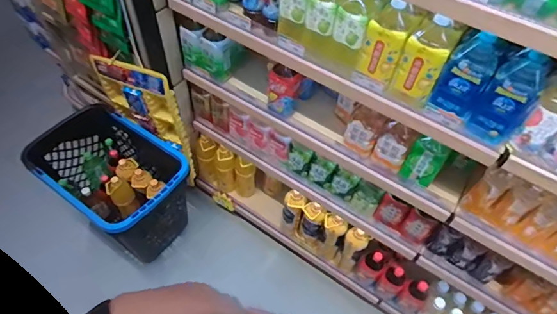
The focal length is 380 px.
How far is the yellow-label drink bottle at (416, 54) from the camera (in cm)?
82.3
